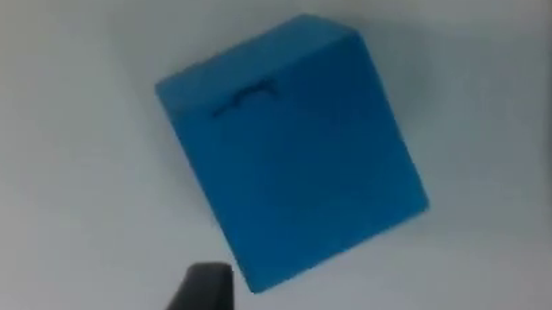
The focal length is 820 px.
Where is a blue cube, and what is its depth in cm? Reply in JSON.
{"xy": [285, 124], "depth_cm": 19.8}
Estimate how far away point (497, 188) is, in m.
0.262
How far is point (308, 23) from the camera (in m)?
0.232
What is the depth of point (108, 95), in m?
0.235
